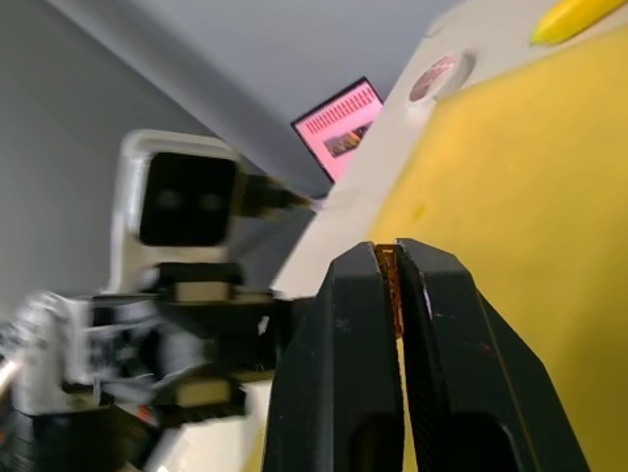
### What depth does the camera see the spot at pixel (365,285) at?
7.4 cm

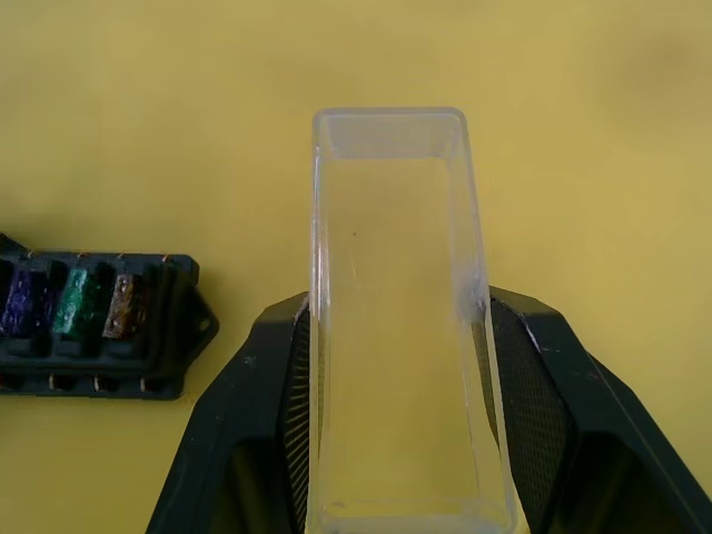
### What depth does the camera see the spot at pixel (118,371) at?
13.7 cm

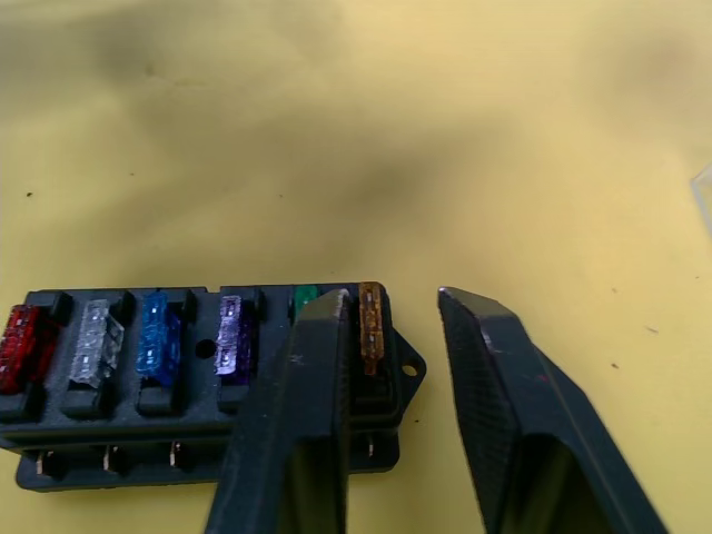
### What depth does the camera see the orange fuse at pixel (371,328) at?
9.8 cm

